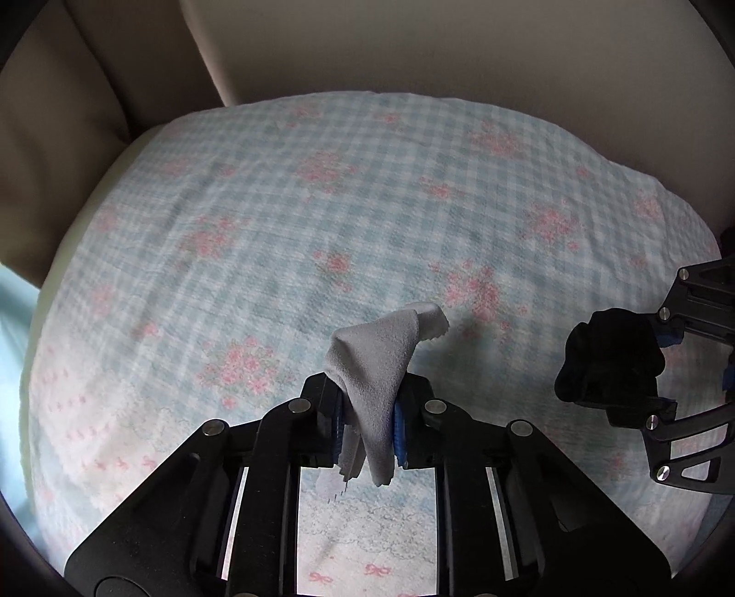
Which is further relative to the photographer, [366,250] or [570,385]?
[366,250]

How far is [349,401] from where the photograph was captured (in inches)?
3.30

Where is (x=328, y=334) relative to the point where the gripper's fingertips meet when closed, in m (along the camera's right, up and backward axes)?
(-0.024, 0.002, -0.041)

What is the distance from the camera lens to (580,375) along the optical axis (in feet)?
0.326

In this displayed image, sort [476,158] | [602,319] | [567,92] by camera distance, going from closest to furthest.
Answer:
[602,319] → [476,158] → [567,92]

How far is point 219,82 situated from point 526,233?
0.645 m

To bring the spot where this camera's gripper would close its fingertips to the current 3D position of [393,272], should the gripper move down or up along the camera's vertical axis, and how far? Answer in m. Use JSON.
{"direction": "up", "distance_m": 0.040}

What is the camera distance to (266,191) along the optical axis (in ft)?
0.739

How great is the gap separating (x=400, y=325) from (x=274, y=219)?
0.151 metres

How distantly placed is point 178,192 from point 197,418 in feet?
0.740

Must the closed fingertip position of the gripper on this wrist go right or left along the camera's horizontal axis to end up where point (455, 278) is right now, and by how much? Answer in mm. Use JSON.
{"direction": "right", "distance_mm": 57}

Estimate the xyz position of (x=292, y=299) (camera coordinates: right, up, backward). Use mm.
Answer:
(-50, -13, -184)

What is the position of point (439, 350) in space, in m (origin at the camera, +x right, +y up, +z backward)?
(0.043, -0.042, -0.163)

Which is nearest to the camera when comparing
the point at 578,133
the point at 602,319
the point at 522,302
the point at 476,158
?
the point at 602,319

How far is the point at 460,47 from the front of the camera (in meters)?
0.309

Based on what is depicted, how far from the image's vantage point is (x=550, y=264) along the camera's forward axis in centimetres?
17.9

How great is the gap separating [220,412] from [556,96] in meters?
0.588

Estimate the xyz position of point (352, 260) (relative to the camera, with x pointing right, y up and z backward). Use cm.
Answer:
(-1.1, 1.4, -19.2)

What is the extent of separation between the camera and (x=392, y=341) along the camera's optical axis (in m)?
0.097

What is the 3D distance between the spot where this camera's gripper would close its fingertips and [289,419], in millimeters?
62

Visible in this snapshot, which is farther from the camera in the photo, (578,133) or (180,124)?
(578,133)

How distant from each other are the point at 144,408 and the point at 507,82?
60.9 cm

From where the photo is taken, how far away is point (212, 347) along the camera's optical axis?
0.174 metres

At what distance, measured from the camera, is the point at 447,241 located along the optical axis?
191 mm

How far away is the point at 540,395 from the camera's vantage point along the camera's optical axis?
0.144 meters

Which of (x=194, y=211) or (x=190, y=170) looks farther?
(x=190, y=170)

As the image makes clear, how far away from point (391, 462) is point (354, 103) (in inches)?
12.29
